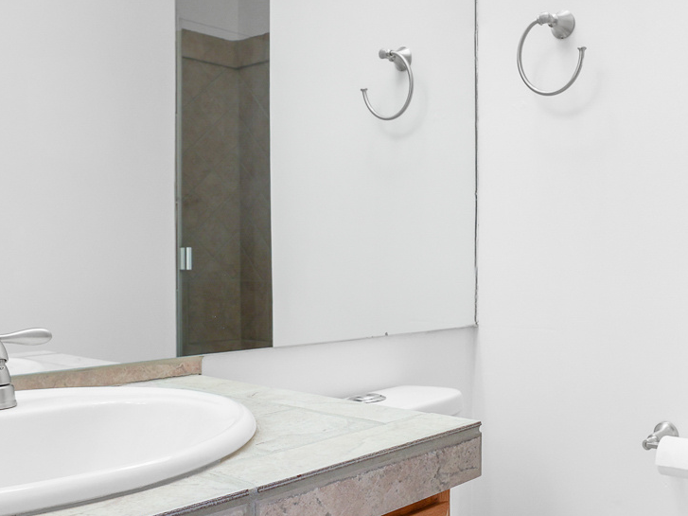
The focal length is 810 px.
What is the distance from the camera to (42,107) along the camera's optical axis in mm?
1231

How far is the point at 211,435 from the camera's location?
0.86 metres

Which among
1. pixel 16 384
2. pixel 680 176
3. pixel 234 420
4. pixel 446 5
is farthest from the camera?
pixel 446 5

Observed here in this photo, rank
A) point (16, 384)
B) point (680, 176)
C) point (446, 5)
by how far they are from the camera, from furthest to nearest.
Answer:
point (446, 5) → point (680, 176) → point (16, 384)

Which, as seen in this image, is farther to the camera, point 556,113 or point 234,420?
point 556,113

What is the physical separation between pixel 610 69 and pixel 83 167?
96 centimetres

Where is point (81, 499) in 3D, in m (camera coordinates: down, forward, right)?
(0.18, 0.64, -0.18)

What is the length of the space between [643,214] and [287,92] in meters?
0.72

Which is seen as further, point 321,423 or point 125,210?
point 125,210

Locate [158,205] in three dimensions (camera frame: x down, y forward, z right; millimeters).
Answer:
(-79, 1348, -272)

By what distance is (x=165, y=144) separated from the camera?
4.45ft

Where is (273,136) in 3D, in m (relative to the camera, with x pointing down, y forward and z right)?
(-0.22, 1.56, -0.11)

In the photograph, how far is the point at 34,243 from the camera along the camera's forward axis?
1.21 m

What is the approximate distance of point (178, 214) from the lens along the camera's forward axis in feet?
4.52

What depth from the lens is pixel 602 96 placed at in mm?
1558

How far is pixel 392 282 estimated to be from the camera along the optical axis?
68.3 inches

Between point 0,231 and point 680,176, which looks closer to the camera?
point 0,231

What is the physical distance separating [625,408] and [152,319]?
884 millimetres

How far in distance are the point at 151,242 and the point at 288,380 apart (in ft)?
1.23

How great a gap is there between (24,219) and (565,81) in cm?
102

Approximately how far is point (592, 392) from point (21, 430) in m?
1.05

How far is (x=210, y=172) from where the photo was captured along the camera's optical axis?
4.69 feet

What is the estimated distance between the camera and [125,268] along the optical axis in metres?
1.30
